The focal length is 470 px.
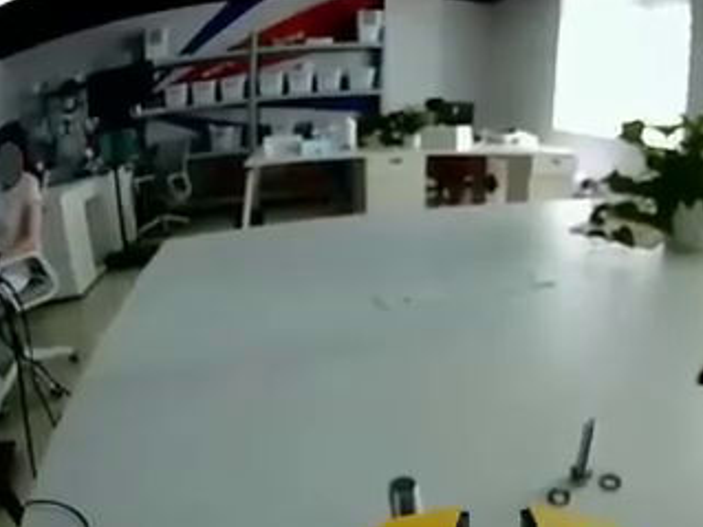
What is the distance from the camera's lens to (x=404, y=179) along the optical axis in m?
3.09

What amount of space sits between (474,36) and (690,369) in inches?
228.32

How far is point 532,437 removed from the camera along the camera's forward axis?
37.9 cm

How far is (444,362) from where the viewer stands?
52.6 cm

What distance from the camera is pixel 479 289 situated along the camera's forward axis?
28.53 inches

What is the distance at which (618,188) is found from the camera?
895mm

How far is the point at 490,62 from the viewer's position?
5.39 meters

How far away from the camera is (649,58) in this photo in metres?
2.71

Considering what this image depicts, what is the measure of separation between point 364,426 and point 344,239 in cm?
66.9

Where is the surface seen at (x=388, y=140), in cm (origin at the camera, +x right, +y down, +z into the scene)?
(26.0, -95.4, 355.2)

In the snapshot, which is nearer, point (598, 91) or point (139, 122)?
point (598, 91)

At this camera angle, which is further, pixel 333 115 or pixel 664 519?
pixel 333 115

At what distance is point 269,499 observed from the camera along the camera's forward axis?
0.35 metres

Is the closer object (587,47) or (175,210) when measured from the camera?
(587,47)

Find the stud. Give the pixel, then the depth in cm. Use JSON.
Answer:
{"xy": [582, 448], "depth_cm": 30.8}

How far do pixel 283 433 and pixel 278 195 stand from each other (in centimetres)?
463.4

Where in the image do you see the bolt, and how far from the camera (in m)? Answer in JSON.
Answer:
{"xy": [404, 495], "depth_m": 0.260}

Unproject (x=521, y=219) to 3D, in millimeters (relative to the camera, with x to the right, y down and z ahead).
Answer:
(440, -120, 1166)

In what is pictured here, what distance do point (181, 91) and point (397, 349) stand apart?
533.4 centimetres
